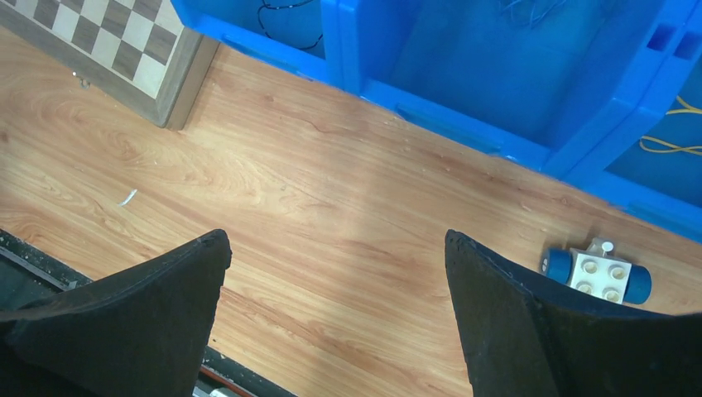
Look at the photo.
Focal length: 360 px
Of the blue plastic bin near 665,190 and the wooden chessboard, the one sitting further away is the wooden chessboard.
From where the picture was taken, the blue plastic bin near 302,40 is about 0.313 m away.
